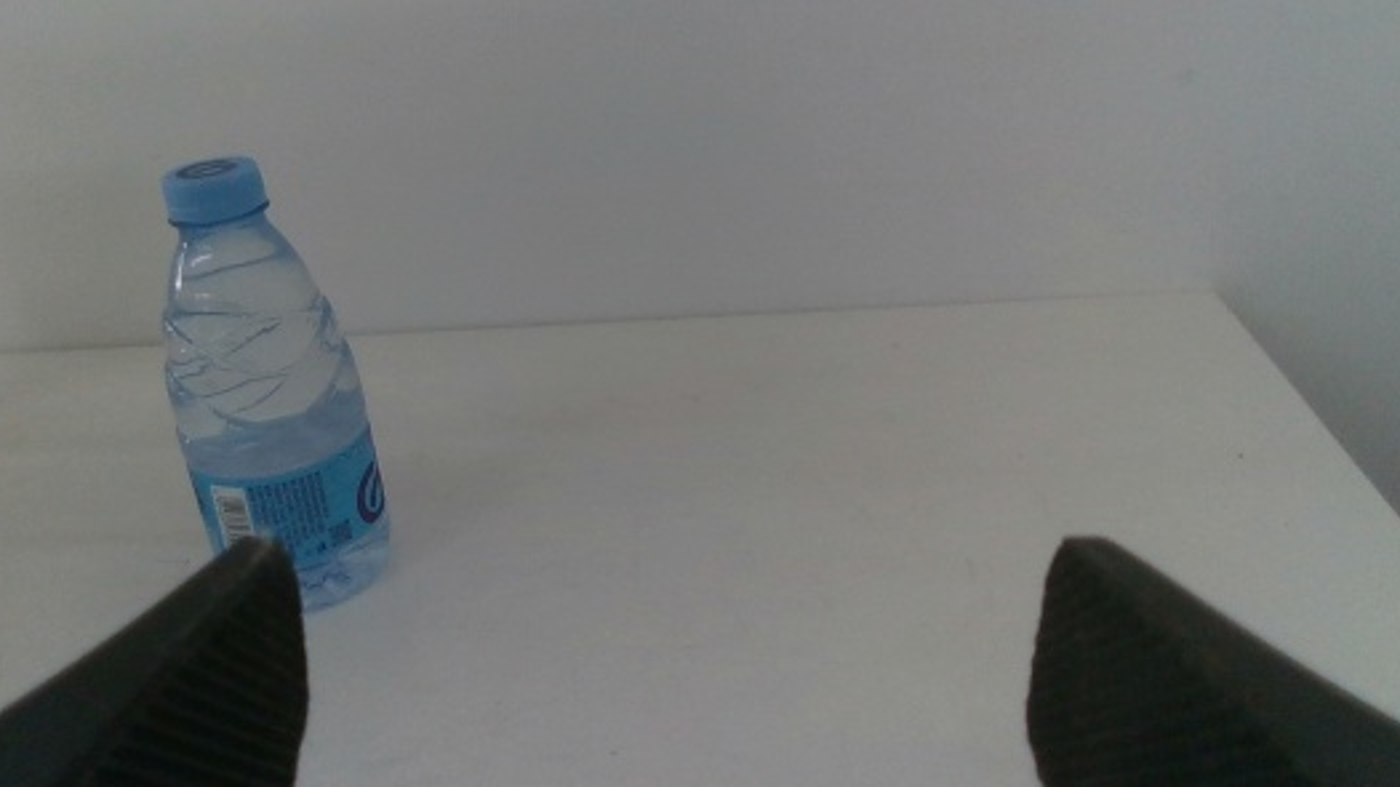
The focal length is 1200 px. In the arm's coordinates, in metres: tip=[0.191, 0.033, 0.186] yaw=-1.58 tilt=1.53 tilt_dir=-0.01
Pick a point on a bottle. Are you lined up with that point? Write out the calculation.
Bottle: pixel (265, 385)
Going straight down, the gripper lands: below the image
Error right in the image ≈ -0.128 m
Error up in the image ≈ 0.268 m
Image right, in the arm's axes = (cos(yaw), sin(yaw)) = (cos(-1.58), sin(-1.58)) = (-0.009, -1.000)
Image up, in the arm's axes = (-sin(yaw), cos(yaw)) = (1.000, -0.009)
Move = error right · image right + error up · image up = -0.128 · (-0.009, -1.000) + 0.268 · (1.000, -0.009) = (0.269, 0.126) m
Goal = tip + move = (0.191, 0.033) + (0.269, 0.126) = (0.460, 0.159) m
Length of the move = √(0.269² + 0.126²) = 0.297 m
Lined up (within 0.02 m)? 0.297 ≥ 0.02, so no
